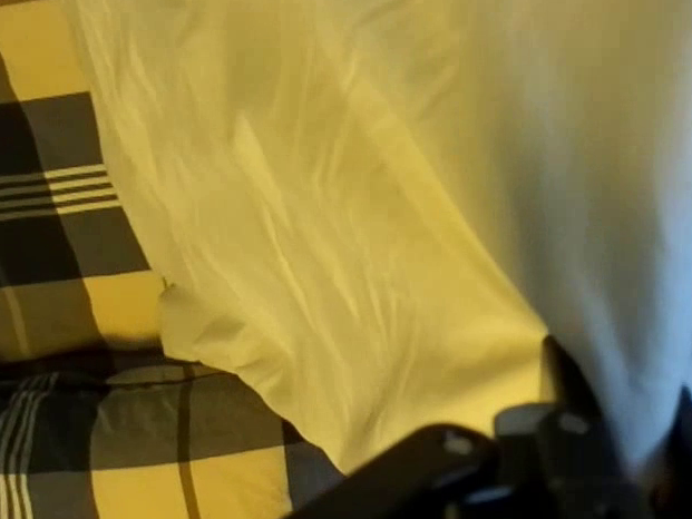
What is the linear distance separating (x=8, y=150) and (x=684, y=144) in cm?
71.2

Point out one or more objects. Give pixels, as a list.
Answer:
- pillow [397,217]

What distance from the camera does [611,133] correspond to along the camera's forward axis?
0.152 metres

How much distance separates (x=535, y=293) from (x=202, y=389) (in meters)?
0.558

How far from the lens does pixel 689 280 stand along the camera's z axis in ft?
0.469

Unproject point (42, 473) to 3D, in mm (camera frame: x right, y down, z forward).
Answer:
(-246, 177, 697)

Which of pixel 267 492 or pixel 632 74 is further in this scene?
pixel 267 492

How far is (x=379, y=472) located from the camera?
11.2cm

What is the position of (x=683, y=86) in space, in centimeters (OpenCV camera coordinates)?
(6.1, -3.1, 14.3)

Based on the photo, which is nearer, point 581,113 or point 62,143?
point 581,113

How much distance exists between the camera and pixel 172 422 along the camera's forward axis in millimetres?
679

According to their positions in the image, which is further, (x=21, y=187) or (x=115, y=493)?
(x=21, y=187)

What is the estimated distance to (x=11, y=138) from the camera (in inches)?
29.70

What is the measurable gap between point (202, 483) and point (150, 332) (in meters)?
0.173

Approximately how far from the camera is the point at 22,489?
700 mm

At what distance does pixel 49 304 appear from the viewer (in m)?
0.800

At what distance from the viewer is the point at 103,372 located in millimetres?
766

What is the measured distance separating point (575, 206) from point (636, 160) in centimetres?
1.5
